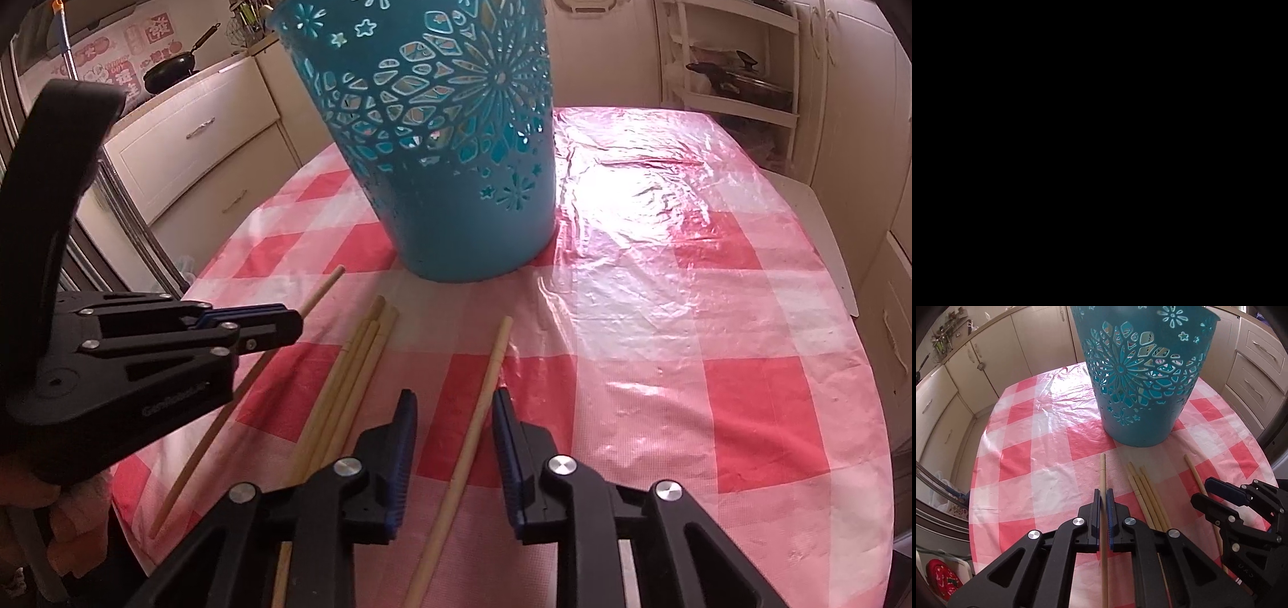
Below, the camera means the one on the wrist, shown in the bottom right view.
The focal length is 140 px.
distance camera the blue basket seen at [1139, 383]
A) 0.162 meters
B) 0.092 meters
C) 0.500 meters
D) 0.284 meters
B
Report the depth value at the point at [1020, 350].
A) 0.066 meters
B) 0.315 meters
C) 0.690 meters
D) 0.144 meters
C
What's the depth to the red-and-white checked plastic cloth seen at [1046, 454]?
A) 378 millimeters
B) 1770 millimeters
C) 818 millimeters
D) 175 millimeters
D
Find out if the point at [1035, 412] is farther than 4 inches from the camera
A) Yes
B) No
A
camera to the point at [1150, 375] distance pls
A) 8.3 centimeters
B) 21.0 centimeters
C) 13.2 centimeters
A
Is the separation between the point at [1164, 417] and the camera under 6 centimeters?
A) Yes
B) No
B
